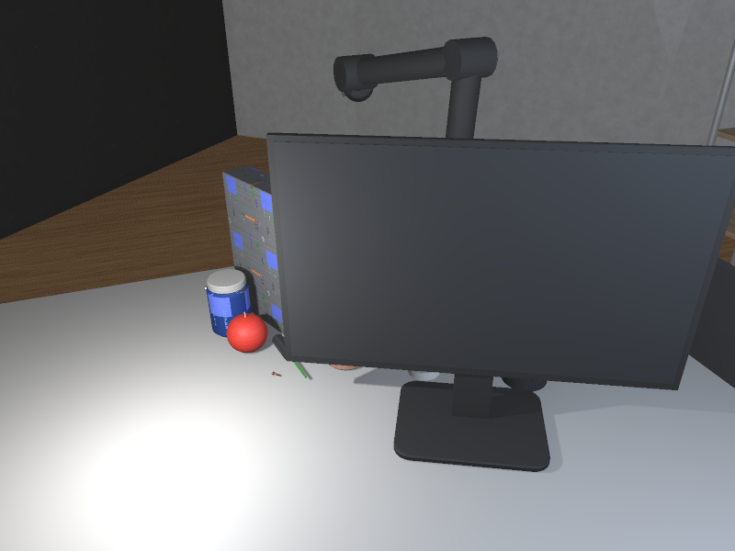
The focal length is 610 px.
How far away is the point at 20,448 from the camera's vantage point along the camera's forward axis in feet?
2.92

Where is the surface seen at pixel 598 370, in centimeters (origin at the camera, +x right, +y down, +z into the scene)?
(31.8, 13.1, 84.4)

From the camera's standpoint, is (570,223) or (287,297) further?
(287,297)

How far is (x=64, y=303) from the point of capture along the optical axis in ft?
4.08

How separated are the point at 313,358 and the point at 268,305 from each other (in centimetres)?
27.5

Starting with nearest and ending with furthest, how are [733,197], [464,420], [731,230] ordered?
[733,197]
[464,420]
[731,230]

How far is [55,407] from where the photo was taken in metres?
0.97

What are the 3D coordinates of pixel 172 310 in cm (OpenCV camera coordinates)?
(-38.8, 7.0, 121.7)

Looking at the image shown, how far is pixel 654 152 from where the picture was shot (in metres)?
0.69

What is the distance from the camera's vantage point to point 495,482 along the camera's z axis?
82.9 cm

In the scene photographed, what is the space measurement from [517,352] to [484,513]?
0.710 ft

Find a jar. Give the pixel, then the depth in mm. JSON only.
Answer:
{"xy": [227, 297], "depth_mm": 1086}

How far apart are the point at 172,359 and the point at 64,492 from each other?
0.30 m

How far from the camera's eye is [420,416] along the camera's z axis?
0.93 meters

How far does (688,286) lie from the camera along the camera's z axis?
2.512 ft

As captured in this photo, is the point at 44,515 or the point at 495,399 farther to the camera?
the point at 495,399

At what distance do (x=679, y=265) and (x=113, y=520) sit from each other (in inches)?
30.64

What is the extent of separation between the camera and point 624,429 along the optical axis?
91.5 cm

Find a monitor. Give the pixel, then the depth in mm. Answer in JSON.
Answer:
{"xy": [494, 272], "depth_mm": 792}
